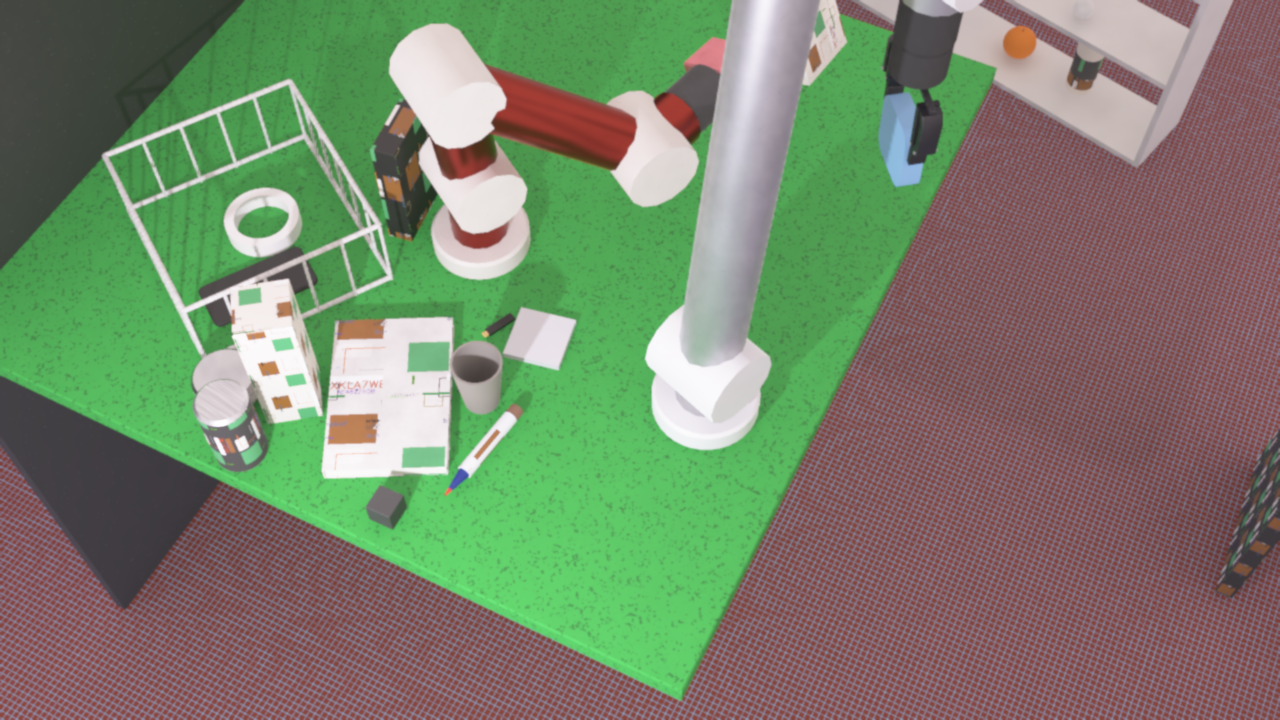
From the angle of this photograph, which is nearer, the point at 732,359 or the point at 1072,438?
the point at 732,359

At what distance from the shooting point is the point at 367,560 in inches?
108.46

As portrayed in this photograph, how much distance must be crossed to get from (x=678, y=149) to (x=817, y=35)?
331mm

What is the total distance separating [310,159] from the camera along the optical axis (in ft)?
7.017

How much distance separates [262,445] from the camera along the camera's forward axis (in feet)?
6.075

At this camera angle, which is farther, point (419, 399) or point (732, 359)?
point (419, 399)

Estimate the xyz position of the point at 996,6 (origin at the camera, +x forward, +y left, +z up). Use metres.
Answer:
(3.535, -0.845, 0.837)

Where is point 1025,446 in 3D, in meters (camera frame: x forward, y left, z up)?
(2.886, -0.746, -0.167)

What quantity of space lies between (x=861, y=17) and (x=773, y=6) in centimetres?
226.3

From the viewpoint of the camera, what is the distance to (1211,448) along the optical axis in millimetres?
2884

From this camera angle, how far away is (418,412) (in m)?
1.888

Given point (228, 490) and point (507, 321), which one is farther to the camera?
point (228, 490)

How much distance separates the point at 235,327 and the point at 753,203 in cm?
63.1

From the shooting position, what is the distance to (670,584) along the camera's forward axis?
1.781 meters

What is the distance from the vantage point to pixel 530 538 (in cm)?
181.4

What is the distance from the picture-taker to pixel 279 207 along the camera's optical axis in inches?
82.28

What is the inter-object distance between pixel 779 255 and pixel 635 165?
0.939ft
